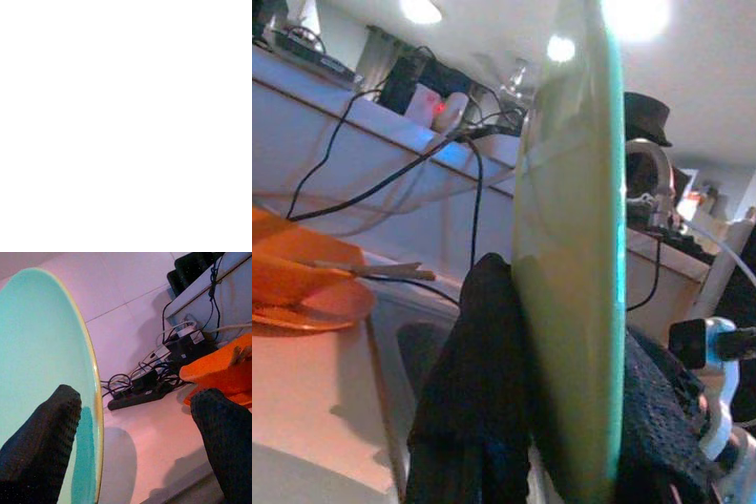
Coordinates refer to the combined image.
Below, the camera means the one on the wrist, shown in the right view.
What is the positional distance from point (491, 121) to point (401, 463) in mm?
565

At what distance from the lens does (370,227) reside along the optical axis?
61.8 cm

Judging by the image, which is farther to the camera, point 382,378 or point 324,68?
point 324,68

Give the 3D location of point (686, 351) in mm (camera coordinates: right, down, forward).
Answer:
(146, 80, 345)

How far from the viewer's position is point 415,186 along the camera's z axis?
624mm

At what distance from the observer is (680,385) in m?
0.30

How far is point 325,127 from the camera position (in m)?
0.55

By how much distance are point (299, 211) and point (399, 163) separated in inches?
5.96

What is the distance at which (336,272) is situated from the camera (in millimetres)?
362

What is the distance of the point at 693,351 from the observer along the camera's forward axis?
0.34 meters

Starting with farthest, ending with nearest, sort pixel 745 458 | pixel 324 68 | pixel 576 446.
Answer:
pixel 324 68 → pixel 745 458 → pixel 576 446

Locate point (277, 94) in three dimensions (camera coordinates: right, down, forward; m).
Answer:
(-0.290, -0.201, 0.526)

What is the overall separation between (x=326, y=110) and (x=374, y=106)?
0.200 ft

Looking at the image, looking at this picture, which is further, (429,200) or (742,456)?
(429,200)

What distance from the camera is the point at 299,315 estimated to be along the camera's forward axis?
391 mm

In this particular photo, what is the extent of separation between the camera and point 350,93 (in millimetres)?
543

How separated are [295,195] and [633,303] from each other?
0.62 metres

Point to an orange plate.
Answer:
[263,257]
